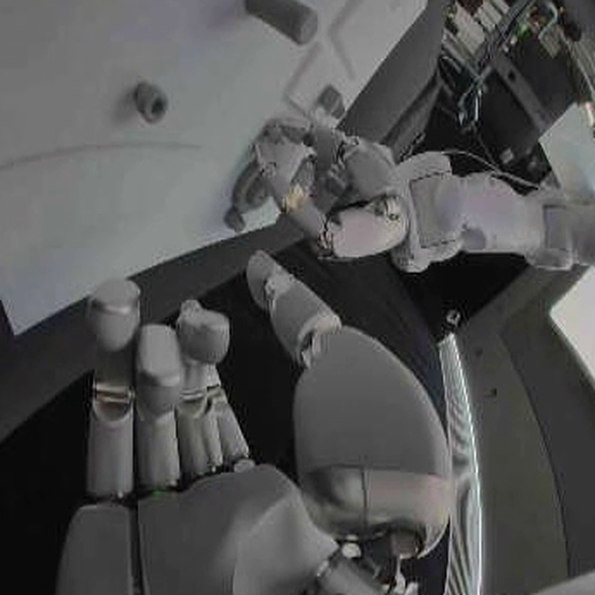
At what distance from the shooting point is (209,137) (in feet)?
0.467

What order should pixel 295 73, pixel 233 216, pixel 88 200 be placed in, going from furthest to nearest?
pixel 233 216 > pixel 295 73 > pixel 88 200

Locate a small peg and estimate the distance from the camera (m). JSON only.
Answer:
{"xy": [152, 99], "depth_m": 0.074}

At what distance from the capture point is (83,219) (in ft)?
0.311

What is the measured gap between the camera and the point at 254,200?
0.235 m

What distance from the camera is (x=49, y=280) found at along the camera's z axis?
0.298 ft

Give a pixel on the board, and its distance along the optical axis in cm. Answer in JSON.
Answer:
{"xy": [75, 180], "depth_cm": 7.6}

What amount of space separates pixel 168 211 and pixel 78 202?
0.077 metres

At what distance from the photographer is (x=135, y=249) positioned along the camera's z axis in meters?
0.155

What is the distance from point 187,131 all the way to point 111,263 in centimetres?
9.7

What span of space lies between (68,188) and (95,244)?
4.7 cm

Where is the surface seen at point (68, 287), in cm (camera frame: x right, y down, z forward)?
(-15.5, -1.1, 11.0)

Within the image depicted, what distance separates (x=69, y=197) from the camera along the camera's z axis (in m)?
0.078

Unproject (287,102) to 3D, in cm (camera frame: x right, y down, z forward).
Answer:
(-0.4, -13.4, 17.9)

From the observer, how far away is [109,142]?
8.2 cm

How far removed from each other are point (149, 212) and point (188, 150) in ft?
0.152

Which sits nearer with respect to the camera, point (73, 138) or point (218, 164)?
point (73, 138)

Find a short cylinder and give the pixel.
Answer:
(280, 12)

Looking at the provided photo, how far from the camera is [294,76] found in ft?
0.520

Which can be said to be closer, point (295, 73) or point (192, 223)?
point (295, 73)
